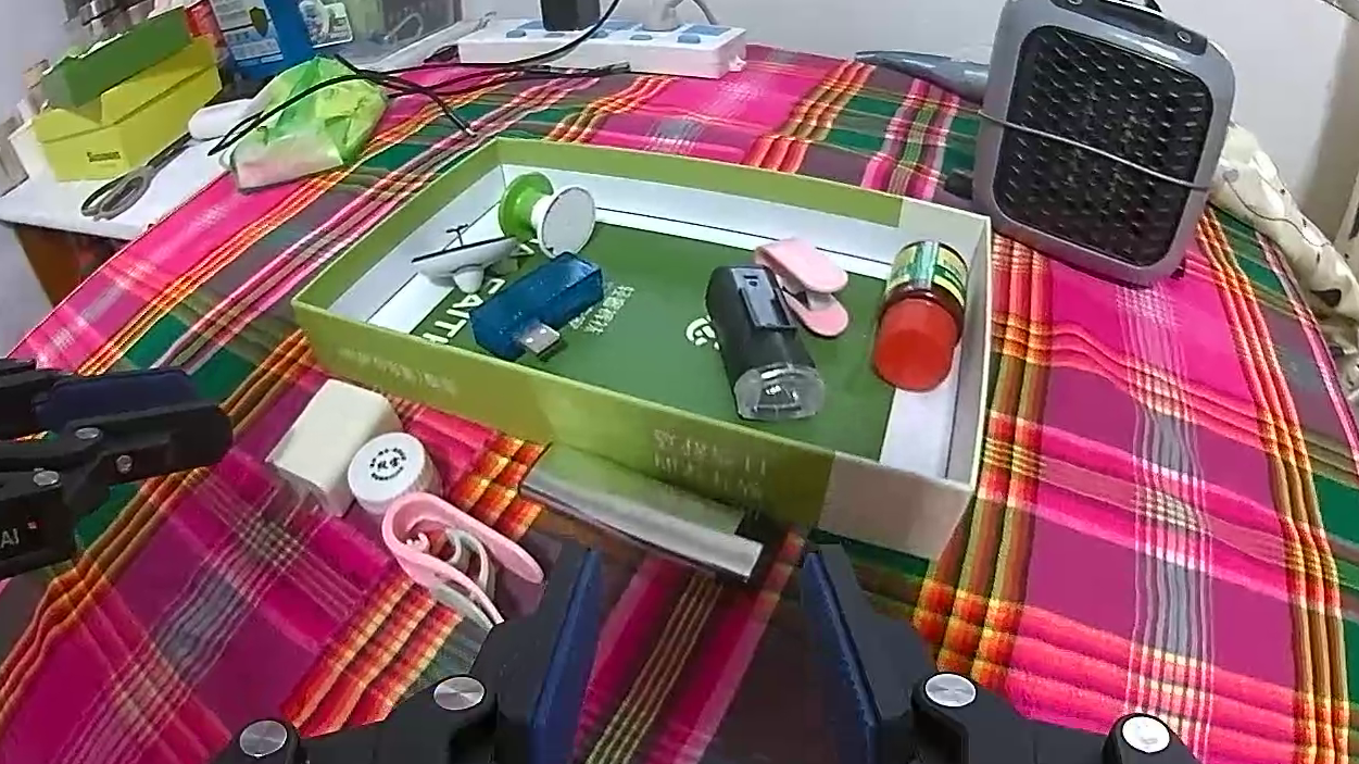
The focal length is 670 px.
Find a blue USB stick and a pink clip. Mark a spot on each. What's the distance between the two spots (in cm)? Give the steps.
Blue USB stick: pixel (528, 312), depth ~ 23.7 cm
Pink clip: pixel (800, 267), depth ~ 24.1 cm
Offset in the image plane ~ 10.0 cm
Depth offset = 24.1 - 23.7 = 0.4 cm
Distance = sqrt(offset in the image plane**2 + depth offset**2) = sqrt(10.0**2 + 0.4**2) = 10.0 cm
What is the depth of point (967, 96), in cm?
45.0
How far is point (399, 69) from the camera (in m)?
0.532
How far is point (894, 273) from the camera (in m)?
0.236
